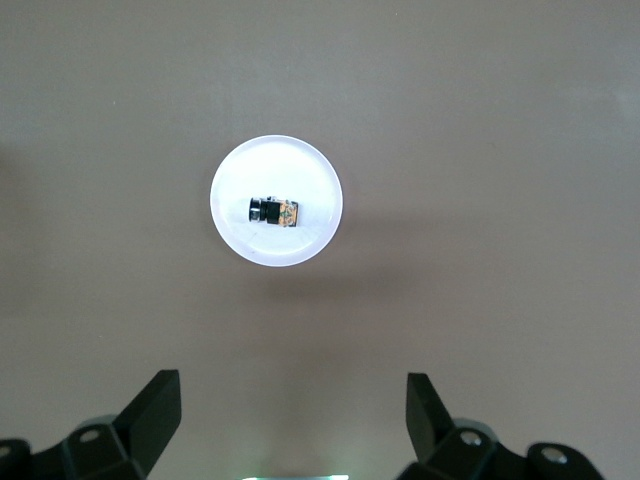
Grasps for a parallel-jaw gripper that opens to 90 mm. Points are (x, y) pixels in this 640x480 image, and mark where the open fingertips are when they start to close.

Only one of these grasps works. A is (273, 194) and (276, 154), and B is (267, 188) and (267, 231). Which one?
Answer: B

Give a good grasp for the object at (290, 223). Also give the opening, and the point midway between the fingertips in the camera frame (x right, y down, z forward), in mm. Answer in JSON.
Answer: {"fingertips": [[273, 228], [276, 192]], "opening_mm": 52, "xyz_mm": [-68, -44, 556]}

